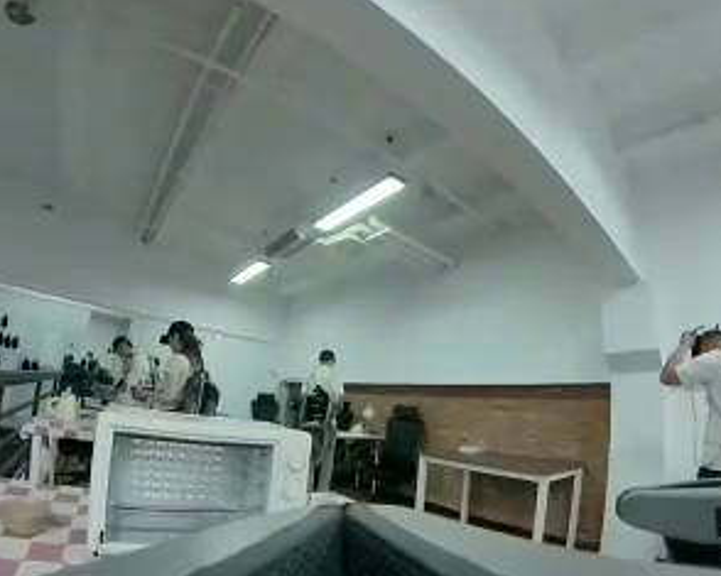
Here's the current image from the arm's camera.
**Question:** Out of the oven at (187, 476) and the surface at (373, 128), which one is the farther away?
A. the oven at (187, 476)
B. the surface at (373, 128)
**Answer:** B. the surface at (373, 128)

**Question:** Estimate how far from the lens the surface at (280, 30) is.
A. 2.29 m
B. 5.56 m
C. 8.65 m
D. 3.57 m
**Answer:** A. 2.29 m

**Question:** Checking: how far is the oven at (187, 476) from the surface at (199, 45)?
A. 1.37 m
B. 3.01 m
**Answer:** B. 3.01 m

